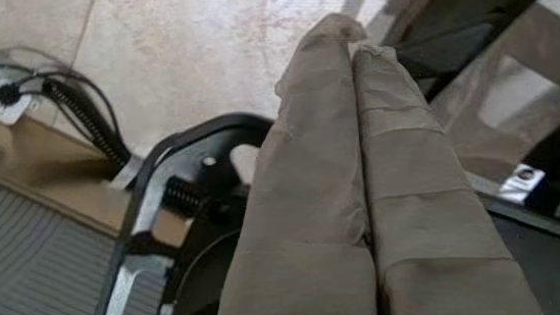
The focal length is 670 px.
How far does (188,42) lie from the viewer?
84.1cm

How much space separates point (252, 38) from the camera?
0.819 m

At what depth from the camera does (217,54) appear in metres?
0.845

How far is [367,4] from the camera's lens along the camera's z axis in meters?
0.763

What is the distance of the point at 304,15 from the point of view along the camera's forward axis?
2.590ft
